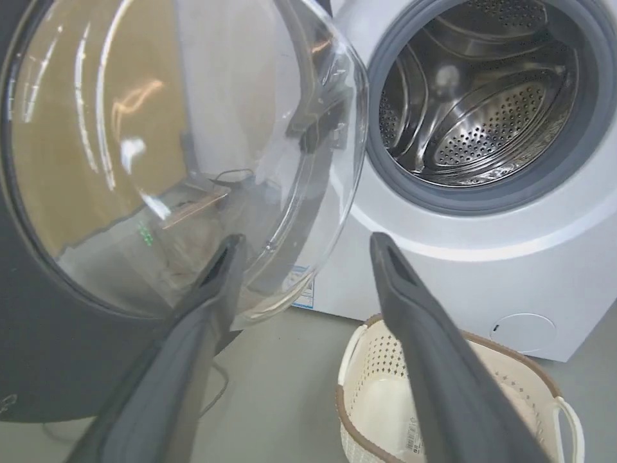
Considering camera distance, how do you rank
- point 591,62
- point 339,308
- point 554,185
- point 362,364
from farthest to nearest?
point 339,308 → point 362,364 → point 554,185 → point 591,62

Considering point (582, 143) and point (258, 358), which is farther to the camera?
point (258, 358)

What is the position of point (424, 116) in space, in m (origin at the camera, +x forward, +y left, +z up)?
(0.788, -0.295, 0.295)

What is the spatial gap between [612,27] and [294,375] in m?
0.714

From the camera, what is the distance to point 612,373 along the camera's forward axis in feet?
2.027

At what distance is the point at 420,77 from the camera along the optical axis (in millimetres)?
739

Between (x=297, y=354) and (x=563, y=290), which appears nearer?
(x=563, y=290)

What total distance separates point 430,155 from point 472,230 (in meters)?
0.370

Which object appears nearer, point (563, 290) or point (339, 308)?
point (563, 290)

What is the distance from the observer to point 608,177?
428 mm

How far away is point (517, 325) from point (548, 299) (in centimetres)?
7.7

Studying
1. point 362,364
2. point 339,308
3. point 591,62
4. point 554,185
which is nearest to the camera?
point 591,62

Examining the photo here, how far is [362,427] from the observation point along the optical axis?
532 mm

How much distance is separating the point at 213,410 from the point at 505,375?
0.495 meters

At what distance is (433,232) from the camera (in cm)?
54.7

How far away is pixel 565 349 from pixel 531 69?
578 mm

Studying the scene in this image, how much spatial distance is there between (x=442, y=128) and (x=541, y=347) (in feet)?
1.767

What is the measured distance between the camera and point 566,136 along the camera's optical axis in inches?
17.25

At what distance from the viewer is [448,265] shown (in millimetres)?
555

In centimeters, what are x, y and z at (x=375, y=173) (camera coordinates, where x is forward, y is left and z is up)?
(52.1, -11.1, 9.7)

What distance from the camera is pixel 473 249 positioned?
54.1 centimetres

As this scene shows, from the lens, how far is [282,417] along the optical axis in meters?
0.555

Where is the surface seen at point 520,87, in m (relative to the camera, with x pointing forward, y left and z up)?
(0.655, -0.463, 0.315)
